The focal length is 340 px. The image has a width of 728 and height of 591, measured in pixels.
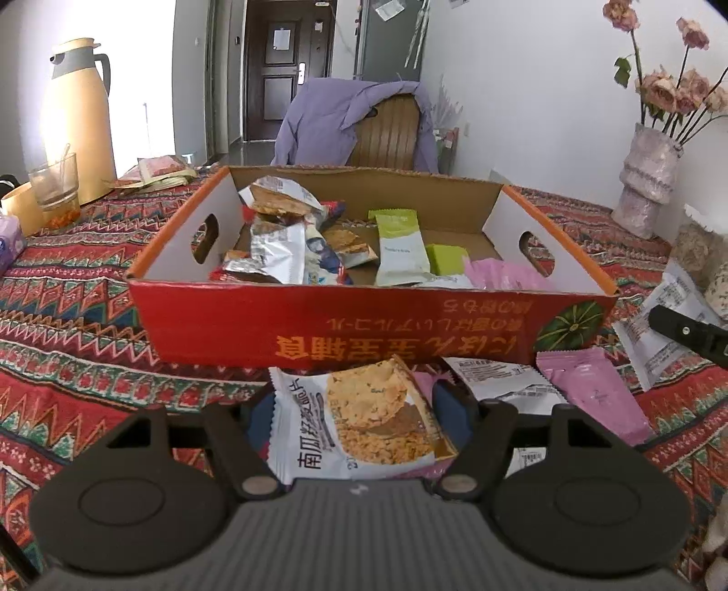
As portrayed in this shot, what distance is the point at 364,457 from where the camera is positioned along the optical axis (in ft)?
0.389

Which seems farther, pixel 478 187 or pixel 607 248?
pixel 607 248

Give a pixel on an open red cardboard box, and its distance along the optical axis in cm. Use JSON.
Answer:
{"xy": [346, 328], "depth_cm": 19.0}

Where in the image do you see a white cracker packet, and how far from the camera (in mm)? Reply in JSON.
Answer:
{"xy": [364, 423], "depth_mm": 127}

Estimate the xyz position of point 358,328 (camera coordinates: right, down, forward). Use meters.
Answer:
(-0.001, 0.014, 0.190)

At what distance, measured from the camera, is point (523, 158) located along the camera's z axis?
1196mm

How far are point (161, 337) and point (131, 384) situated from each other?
4.3cm

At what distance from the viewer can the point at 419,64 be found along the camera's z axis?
2390 mm

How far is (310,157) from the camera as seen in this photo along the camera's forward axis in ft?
3.534

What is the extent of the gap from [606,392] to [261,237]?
267 mm

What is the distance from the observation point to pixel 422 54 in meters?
2.326

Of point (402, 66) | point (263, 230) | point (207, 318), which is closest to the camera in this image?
point (207, 318)

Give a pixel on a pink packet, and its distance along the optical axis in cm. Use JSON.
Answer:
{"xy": [591, 400], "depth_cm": 18.1}

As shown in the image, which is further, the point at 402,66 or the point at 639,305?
the point at 402,66

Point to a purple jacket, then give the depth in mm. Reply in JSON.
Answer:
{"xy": [351, 119], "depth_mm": 1015}

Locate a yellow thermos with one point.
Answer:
(78, 123)

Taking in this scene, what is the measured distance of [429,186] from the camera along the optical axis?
37.0 centimetres

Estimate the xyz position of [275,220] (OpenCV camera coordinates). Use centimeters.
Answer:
(-6.8, -6.6, 26.1)

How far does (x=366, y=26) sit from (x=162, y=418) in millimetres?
3138

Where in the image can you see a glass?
(55, 187)

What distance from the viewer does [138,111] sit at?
1.915m

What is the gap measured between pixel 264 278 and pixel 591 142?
108.7cm

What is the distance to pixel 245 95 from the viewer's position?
3752mm
